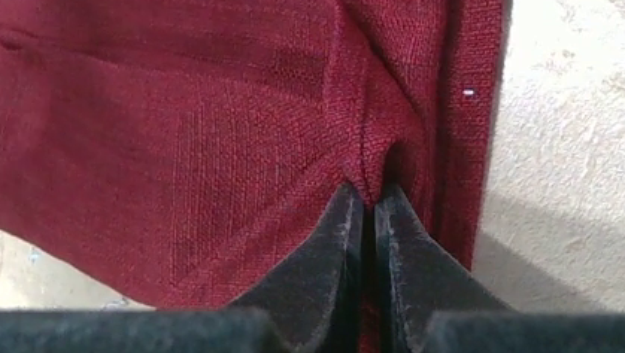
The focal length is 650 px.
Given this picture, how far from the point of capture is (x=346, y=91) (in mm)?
146

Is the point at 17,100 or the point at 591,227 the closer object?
the point at 591,227

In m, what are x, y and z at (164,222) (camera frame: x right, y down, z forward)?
(-0.042, 0.013, 0.191)

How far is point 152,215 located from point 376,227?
94mm

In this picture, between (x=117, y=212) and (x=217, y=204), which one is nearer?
(x=217, y=204)

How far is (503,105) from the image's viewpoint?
0.14 m

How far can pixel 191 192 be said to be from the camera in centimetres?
18.3

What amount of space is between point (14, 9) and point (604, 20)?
200mm

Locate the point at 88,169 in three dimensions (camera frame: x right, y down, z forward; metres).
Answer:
(-0.070, -0.003, 0.212)

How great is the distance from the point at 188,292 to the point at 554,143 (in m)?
0.11

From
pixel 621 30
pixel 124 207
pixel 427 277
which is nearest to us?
pixel 427 277

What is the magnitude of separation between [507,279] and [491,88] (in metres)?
0.04

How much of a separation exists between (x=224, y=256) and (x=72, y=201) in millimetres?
68

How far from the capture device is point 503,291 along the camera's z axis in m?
0.15

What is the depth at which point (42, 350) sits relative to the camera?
3.5 cm

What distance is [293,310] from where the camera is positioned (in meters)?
0.08

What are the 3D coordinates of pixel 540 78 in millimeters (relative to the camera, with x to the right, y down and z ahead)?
(48, -21, 132)

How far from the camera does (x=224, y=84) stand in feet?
0.57

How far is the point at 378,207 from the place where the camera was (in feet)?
0.42

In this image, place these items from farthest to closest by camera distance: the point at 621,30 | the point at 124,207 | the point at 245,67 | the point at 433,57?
1. the point at 124,207
2. the point at 245,67
3. the point at 433,57
4. the point at 621,30

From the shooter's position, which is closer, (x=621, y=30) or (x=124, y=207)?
(x=621, y=30)

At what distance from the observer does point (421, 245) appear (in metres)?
0.10
